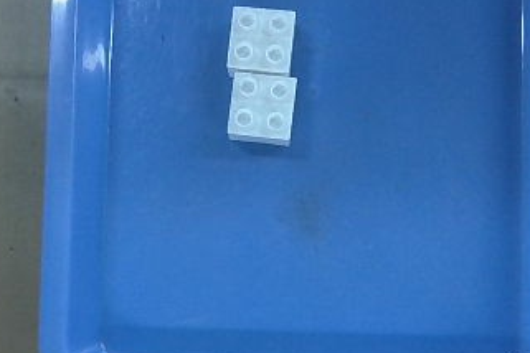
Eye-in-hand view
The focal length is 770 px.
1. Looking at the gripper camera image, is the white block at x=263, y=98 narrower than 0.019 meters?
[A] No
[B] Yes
[A] No
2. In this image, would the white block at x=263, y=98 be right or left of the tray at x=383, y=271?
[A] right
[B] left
[B] left
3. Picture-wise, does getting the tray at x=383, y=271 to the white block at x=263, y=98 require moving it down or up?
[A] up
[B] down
[A] up
